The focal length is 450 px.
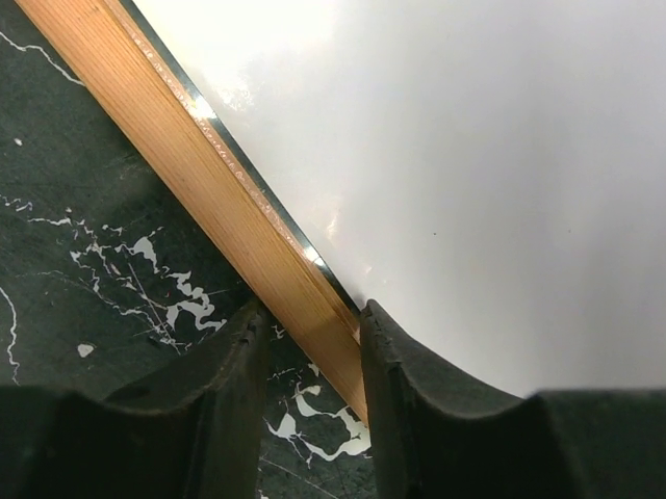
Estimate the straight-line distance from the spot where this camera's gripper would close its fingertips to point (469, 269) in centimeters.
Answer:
6.2

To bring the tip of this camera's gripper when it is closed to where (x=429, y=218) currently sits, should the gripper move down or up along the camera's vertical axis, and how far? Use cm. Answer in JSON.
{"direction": "up", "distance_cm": 3.0}

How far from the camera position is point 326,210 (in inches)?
5.73

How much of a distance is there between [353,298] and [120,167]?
0.08 metres

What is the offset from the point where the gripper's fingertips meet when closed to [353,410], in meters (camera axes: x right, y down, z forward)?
(0.014, 0.037, 0.008)

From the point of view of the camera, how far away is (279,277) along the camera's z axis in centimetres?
13.5

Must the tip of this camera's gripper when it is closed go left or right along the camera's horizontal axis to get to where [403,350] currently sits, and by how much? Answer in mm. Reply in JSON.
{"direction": "right", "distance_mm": 22}

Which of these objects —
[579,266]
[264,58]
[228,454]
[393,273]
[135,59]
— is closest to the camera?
[228,454]

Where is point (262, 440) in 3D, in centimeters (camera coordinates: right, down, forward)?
(-2.6, 6.9, 16.1)

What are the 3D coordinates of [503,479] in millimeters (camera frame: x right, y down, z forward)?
(16, 22, 43)

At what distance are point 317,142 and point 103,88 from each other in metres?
0.06

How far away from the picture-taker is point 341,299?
14.7 cm

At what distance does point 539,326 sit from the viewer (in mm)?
187

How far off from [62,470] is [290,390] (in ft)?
0.42

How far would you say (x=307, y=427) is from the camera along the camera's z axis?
0.17 metres

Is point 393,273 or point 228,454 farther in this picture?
point 393,273

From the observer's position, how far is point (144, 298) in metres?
0.14

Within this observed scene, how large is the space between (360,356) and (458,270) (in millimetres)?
50

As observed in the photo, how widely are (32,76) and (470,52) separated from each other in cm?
13.2

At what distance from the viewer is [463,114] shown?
0.15 metres

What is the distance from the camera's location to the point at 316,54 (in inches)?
5.31

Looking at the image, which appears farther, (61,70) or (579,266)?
(579,266)

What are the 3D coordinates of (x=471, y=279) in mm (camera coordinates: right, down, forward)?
(52, 11, 170)

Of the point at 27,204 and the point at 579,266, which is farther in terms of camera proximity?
the point at 579,266

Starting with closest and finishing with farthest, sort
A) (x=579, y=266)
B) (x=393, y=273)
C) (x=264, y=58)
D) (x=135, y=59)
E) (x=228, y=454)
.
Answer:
1. (x=228, y=454)
2. (x=135, y=59)
3. (x=264, y=58)
4. (x=393, y=273)
5. (x=579, y=266)

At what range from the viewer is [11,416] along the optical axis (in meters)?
0.03

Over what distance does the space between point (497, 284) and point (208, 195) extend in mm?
114
